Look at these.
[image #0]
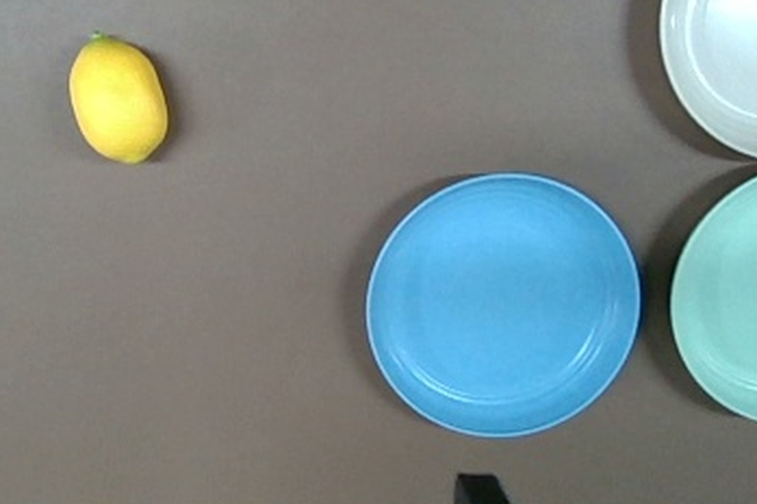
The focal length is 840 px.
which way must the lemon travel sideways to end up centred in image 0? right
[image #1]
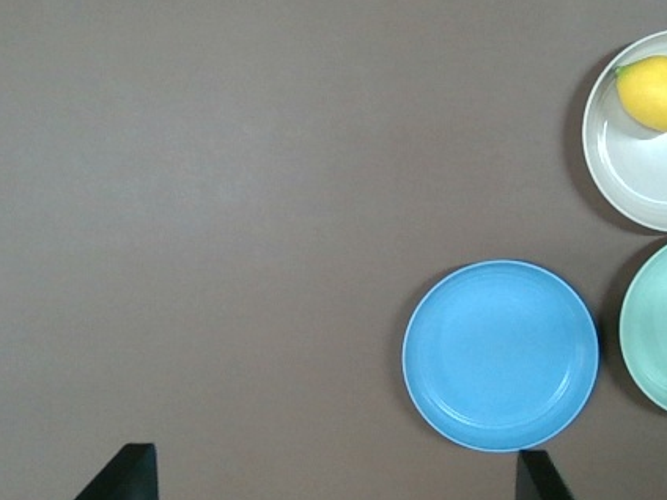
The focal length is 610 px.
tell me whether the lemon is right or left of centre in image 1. right
